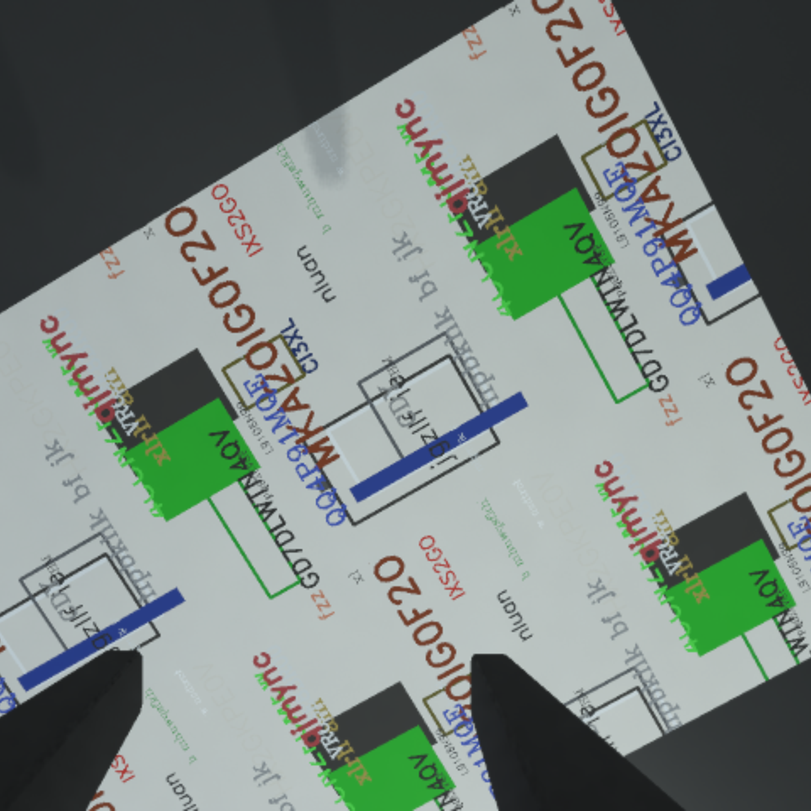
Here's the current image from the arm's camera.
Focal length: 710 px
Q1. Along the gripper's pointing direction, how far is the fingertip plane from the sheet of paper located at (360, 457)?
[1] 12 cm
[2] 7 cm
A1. [2] 7 cm

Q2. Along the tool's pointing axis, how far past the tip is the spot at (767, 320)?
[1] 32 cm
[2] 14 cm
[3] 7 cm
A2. [3] 7 cm

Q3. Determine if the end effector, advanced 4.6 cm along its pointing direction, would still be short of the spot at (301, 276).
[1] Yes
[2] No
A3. [1] Yes

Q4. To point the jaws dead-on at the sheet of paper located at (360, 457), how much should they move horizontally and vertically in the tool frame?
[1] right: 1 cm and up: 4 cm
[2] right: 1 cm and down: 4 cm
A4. [1] right: 1 cm and up: 4 cm

